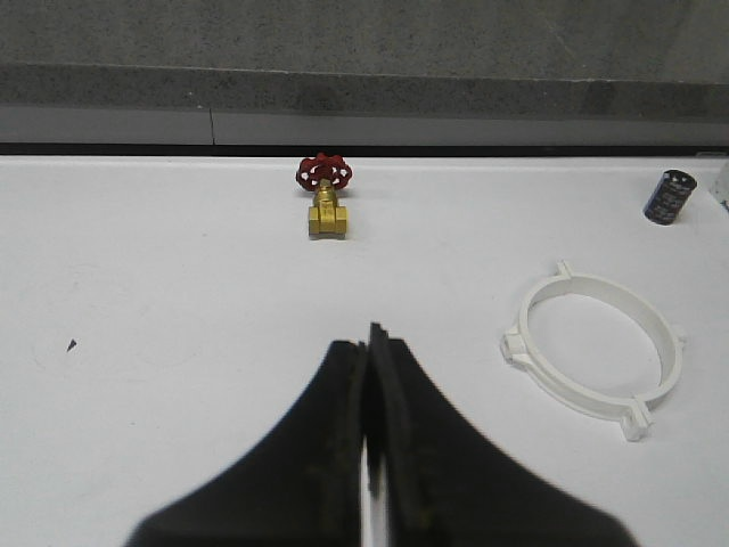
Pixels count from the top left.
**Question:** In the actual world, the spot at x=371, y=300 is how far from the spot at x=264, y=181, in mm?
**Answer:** 180 millimetres.

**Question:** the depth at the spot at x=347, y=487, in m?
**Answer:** 0.068 metres.

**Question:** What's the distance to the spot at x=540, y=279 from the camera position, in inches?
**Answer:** 19.0 inches.

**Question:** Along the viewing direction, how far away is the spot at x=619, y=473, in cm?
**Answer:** 36.1 centimetres.

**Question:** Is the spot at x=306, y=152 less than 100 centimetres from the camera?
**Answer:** Yes.

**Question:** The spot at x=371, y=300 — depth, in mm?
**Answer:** 451 millimetres.

